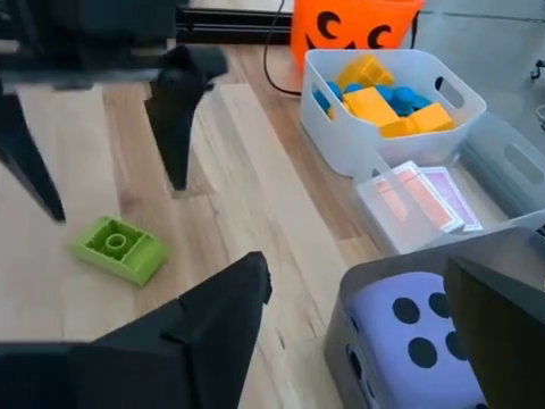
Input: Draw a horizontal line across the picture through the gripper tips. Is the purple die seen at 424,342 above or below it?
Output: below
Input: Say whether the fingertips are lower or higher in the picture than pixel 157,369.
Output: higher
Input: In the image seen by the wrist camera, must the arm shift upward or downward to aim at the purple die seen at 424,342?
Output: down
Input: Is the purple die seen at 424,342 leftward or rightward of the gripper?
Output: right
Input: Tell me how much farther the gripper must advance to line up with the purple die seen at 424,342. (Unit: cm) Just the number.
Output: 7.5
